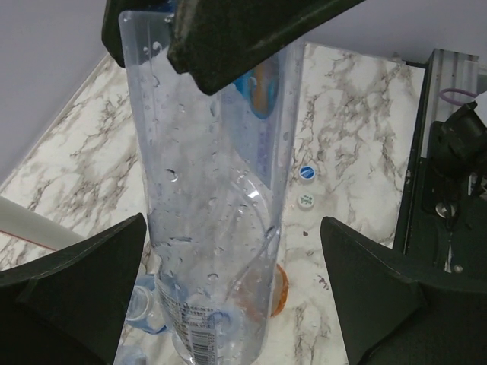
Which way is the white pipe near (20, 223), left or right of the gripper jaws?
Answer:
Left.
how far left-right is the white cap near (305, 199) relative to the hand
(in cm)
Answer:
11.1 centimetres to the right.
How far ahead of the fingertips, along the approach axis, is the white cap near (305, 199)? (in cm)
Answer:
23.6 centimetres.
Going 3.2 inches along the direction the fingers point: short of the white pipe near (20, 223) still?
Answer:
No.
